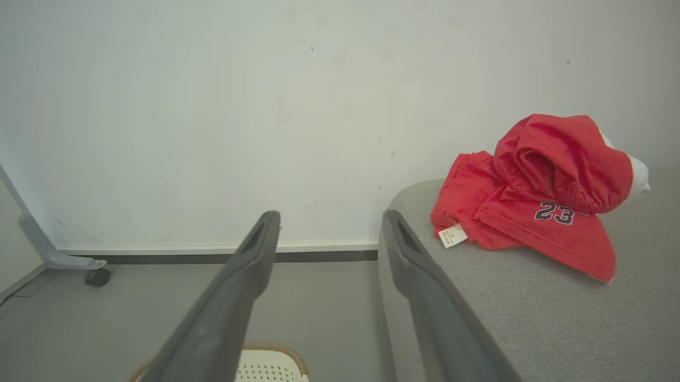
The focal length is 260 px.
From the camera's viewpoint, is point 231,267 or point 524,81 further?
point 524,81

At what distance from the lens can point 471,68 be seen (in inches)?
21.83

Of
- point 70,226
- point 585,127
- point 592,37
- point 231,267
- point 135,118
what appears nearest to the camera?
point 231,267

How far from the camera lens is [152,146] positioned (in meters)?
0.661

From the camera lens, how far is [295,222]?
0.762m

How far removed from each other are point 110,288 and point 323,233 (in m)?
0.693

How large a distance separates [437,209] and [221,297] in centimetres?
34.9

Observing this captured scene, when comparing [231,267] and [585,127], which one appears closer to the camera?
[231,267]

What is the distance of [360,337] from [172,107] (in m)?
0.723

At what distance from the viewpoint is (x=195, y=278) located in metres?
0.798

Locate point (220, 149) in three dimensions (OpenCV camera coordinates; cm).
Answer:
(-31.4, -16.6, 66.2)

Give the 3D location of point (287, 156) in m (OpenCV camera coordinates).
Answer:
(-0.139, -0.146, 0.667)

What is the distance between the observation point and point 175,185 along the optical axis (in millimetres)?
714

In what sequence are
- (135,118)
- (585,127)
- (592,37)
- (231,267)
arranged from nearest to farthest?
1. (231,267)
2. (585,127)
3. (592,37)
4. (135,118)

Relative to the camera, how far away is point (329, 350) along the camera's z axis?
0.585 m

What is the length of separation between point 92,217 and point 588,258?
3.813 ft

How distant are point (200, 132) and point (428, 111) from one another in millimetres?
567

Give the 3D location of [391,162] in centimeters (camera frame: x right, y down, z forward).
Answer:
(13.3, -13.2, 66.6)

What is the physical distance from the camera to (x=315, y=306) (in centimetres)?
68.9

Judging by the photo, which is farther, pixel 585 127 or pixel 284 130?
pixel 284 130

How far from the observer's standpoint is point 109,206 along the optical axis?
2.470 feet

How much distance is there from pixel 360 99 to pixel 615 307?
0.555 m

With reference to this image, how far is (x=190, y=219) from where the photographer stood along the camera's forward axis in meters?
0.768
